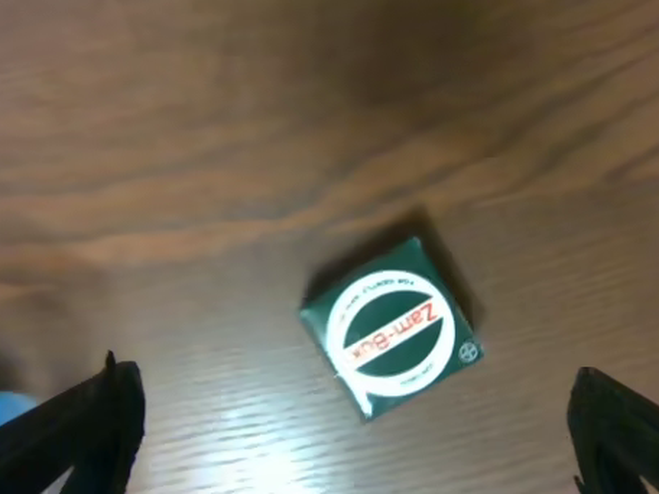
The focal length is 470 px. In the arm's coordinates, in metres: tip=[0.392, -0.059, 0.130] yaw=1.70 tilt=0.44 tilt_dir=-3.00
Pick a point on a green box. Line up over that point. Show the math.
Green box: pixel (392, 330)
Where the gripper would land: (357, 315)
Offset right in the picture ≈ 0.015 m
Offset up in the picture ≈ -0.006 m
Picture right, in the arm's axes = (cos(yaw), sin(yaw)) = (cos(1.70), sin(1.70)) = (-0.129, 0.992)
Picture up, in the arm's axes = (-sin(yaw), cos(yaw)) = (-0.992, -0.129)
Move = offset right × picture right + offset up × picture up = 0.015 × (-0.129, 0.992) + (-0.006) × (-0.992, -0.129) = (0.004, 0.016) m
New position = tip + move = (0.392, -0.059) + (0.004, 0.016) = (0.396, -0.043) m
Length of the move = √(0.004² + 0.016²) = 0.016 m
Lined up before moving (within 0.02 m)? 0.016 < 0.02, so yes
